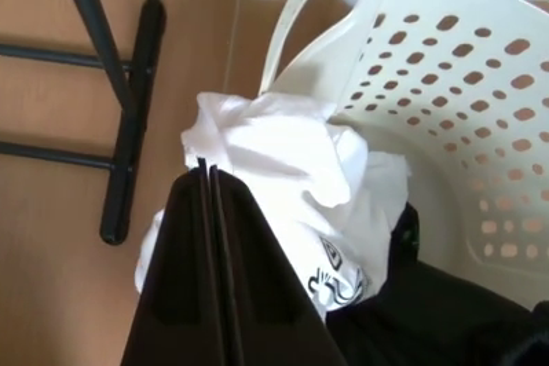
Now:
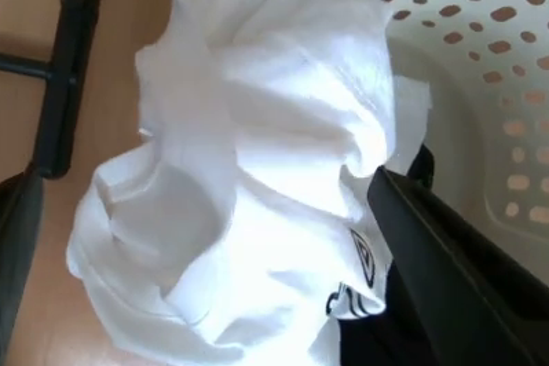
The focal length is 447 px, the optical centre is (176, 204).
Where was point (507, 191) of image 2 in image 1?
[482, 235]
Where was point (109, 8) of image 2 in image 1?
[155, 118]
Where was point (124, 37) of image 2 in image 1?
[167, 137]
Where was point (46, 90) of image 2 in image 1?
[109, 178]
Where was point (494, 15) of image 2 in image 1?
[434, 103]
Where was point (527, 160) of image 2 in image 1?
[491, 208]
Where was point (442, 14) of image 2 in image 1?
[399, 105]
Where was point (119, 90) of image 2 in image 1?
[164, 175]
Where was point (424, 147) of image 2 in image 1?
[409, 205]
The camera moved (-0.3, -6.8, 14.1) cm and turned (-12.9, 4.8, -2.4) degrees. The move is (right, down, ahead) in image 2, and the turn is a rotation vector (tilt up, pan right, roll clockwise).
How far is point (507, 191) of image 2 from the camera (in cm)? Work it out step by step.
Same point in image 1: (482, 235)
Lens distortion: small
With the camera's turn undone = (482, 235) rotated by (12.9, -4.8, 2.4) degrees = (432, 146)
Parallax in x = 432 − 507 = -75 px
Pixels from centre = 432 − 176 = 256 px
Depth = (focal length × move right − pixels from centre × move ahead) ÷ parallax = (447 × (-0.3) − 256 × 14.1) ÷ (-75) = (-134.1 − 3609.6) ÷ (-75) = -3743.7 ÷ (-75) = 49.9 cm
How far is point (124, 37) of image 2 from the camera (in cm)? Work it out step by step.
Same point in image 1: (167, 137)
Lens distortion: small
With the camera's turn undone = (167, 137) rotated by (12.9, -4.8, 2.4) degrees = (133, 27)
Parallax in y = 27 − 37 = -10 px
Pixels from centre = 27 − 204 = -177 px
Depth = (focal length × move down − pixels from centre × move ahead) ÷ parallax = (447 × (-6.8) − (-177) × 14.1) ÷ (-10) = (-3039.6 − (-2495.7)) ÷ (-10) = -543.9 ÷ (-10) = 54.4 cm
